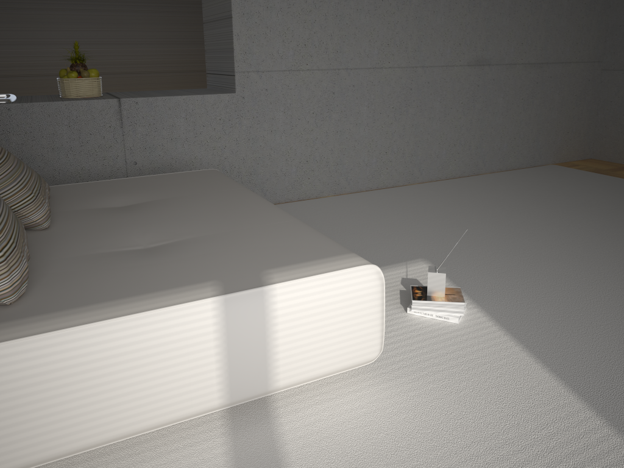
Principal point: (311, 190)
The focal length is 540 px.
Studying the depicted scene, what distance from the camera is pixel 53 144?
3991mm

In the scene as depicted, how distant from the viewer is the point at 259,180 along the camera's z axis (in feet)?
15.8

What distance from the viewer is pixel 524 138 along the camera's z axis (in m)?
6.18

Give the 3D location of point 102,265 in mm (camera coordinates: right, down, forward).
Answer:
(-832, 295, 2136)

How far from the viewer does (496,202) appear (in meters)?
4.86

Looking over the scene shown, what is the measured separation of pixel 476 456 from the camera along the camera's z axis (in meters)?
1.81

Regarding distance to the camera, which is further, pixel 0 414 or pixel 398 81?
pixel 398 81

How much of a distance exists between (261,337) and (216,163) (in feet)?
9.34

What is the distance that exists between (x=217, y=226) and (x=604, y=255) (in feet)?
8.52

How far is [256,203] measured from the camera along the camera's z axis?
3.00 m

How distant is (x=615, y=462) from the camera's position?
177cm

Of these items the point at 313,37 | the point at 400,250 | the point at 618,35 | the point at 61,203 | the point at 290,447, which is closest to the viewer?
the point at 290,447

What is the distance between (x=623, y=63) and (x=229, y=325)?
20.4 ft

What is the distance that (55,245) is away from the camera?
237 cm

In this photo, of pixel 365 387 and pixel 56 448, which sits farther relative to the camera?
pixel 365 387

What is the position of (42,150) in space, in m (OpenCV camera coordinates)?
(-1.99, -0.30, 3.97)

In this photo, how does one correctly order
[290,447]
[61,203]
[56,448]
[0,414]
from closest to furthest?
[0,414], [56,448], [290,447], [61,203]

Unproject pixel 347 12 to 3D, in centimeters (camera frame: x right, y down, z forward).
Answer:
(32, -160, 484)

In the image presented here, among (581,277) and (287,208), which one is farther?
(287,208)

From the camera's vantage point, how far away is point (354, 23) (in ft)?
16.1

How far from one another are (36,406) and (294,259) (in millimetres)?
1004

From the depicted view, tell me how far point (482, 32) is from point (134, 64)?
5.00 metres

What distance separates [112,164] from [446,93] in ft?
10.9
